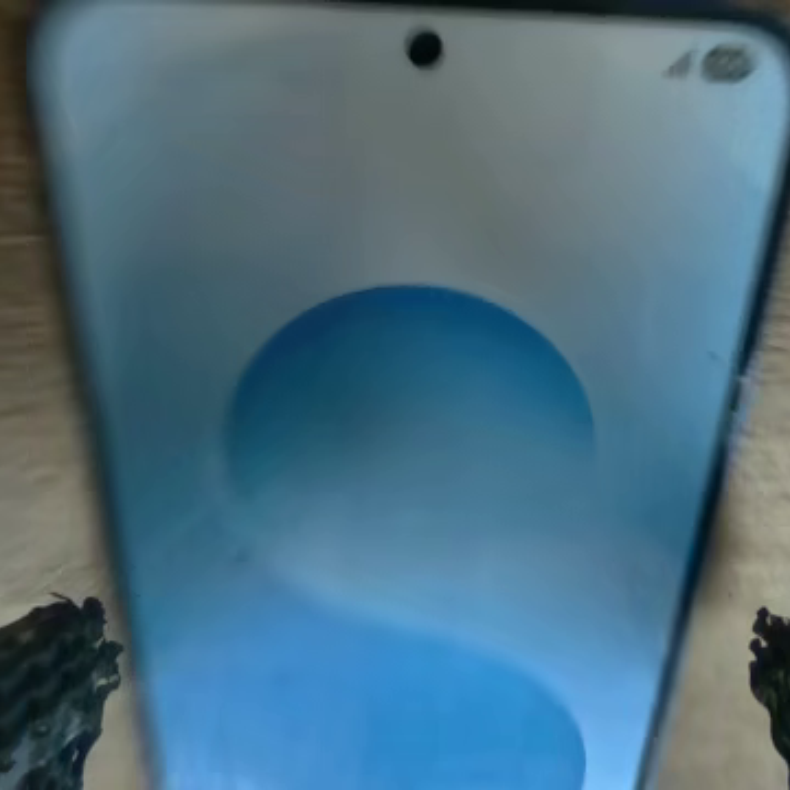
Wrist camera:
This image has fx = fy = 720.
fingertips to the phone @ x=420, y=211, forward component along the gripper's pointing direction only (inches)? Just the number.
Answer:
0.5
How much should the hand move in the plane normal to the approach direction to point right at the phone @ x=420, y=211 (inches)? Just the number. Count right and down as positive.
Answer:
-0.1, -2.2
